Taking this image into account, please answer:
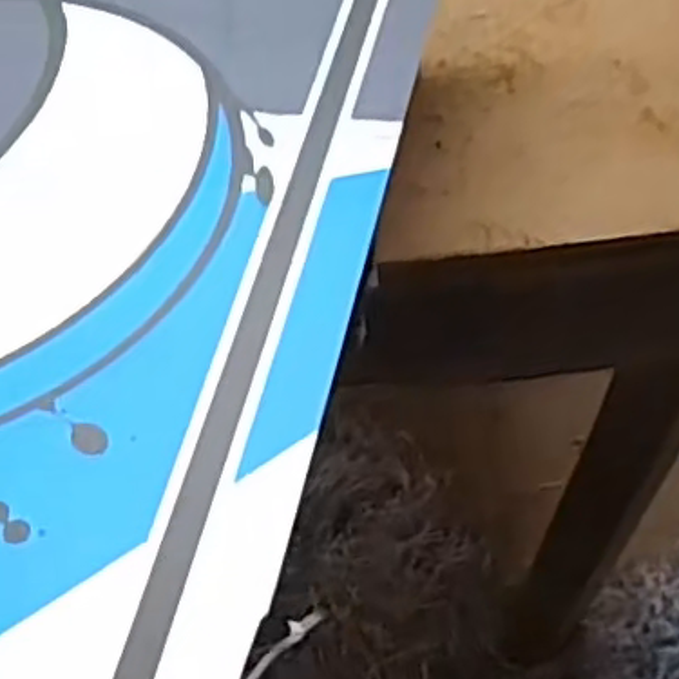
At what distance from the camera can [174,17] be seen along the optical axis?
0.446 meters

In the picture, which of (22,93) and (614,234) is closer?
(22,93)

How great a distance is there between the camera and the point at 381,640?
3.401 feet

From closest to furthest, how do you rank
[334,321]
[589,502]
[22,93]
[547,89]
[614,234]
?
[334,321] < [22,93] < [614,234] < [547,89] < [589,502]

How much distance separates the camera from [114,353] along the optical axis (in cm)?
31.9

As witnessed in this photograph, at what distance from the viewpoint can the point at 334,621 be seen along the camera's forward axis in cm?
106.8

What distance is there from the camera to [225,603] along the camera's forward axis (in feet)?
0.850

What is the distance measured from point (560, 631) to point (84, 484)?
78.8cm

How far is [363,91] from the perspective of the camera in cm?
39.7

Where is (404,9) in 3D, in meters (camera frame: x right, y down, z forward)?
(0.025, -0.130, 0.433)

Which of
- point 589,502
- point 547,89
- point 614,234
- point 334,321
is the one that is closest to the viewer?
point 334,321

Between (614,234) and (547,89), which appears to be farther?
(547,89)

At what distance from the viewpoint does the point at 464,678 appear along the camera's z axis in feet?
3.515

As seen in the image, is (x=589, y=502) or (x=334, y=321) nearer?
(x=334, y=321)

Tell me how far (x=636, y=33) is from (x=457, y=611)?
0.652 metres

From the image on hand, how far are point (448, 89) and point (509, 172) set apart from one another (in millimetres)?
80

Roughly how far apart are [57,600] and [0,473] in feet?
0.149

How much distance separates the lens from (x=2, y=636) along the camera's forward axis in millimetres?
256

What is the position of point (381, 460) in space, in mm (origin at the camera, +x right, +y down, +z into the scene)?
(50, 152, 1311)

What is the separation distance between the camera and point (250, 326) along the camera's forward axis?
0.322 m

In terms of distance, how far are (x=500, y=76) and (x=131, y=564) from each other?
0.434m

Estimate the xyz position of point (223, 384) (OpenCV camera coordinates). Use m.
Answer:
(-0.034, 0.013, 0.306)

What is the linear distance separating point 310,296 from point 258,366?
0.032 m
